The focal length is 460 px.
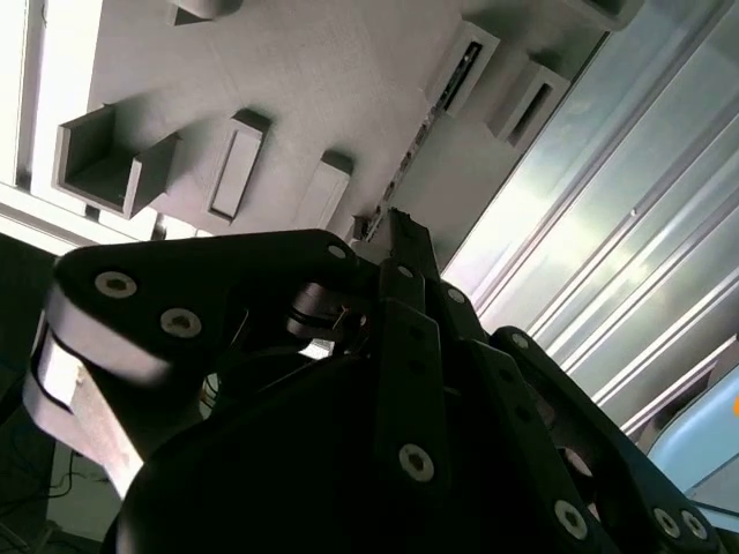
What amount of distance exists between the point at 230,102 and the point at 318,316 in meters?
0.15

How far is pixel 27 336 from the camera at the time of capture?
1.41 meters

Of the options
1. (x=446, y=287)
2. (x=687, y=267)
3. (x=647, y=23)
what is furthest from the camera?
(x=687, y=267)

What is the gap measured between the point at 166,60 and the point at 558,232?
22.3 centimetres

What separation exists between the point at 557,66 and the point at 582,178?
0.06m

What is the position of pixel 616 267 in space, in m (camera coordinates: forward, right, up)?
(0.270, 0.147, 0.004)

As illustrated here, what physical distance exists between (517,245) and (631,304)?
0.285ft

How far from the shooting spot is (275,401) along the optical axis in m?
0.07

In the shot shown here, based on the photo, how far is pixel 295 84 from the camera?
0.22 m

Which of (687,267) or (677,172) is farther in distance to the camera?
(687,267)

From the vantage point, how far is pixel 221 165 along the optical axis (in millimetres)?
229

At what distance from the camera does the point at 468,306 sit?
0.424 ft

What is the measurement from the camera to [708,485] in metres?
0.31

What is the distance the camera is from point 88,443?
0.08 m

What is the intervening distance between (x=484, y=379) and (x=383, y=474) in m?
0.04

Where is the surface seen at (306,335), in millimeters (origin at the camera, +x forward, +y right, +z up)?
(113, -15, -15)

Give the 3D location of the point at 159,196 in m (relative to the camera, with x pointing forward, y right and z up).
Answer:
(0.254, -0.116, 0.043)

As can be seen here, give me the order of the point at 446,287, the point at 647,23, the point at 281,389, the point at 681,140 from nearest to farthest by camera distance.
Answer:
1. the point at 281,389
2. the point at 446,287
3. the point at 647,23
4. the point at 681,140

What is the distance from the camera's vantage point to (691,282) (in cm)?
27.3

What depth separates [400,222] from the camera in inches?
6.42

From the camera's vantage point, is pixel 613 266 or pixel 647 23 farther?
pixel 613 266

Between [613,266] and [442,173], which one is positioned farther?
[613,266]

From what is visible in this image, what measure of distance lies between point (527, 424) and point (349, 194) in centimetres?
18.2
